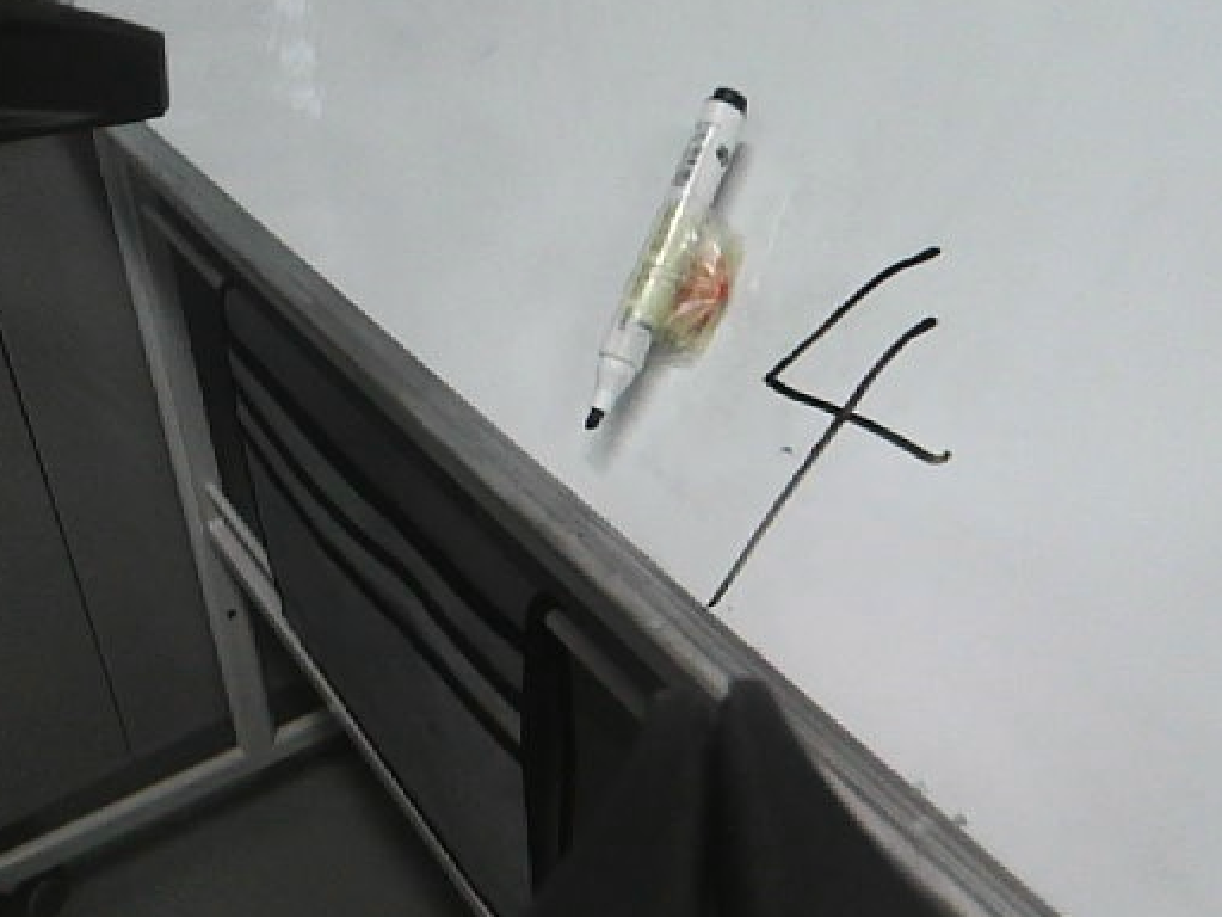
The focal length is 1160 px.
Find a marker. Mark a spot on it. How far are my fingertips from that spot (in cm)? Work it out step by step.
Where the fingertips would meet: pixel (725, 775), depth ≈ 11.7 cm
Marker: pixel (652, 285), depth ≈ 39.0 cm
Ahead = object depth - fingertip depth = 39.0 - 11.7 = 27.3 cm
Right of the fingertips ≈ -2.3 cm
Down from the fingertips ≈ -8.9 cm
Total distance = √(ahead² + right² + down²) = √(27.3² + (-2.3)² + (-8.9)²) = 28.8 cm
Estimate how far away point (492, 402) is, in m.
0.45
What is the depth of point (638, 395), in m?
0.41
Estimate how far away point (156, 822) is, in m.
1.32
